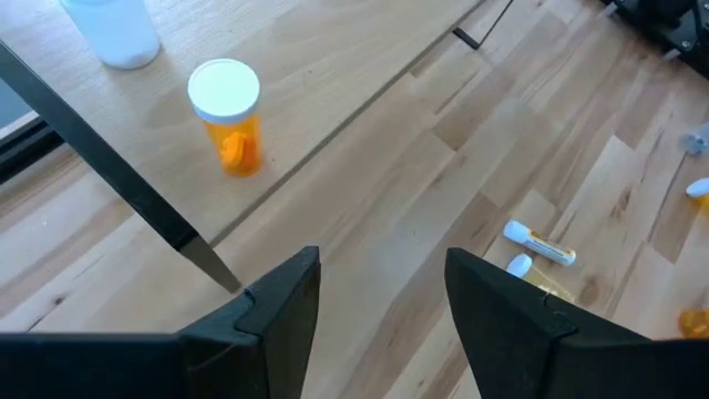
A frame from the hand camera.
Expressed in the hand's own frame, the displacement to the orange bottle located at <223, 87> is 61 mm to the left, 50 mm up and 46 mm forward.
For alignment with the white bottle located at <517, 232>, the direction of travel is right.
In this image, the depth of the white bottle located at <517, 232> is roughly 363 mm.
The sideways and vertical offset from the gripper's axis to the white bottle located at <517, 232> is 153 mm to the right and 97 mm down.
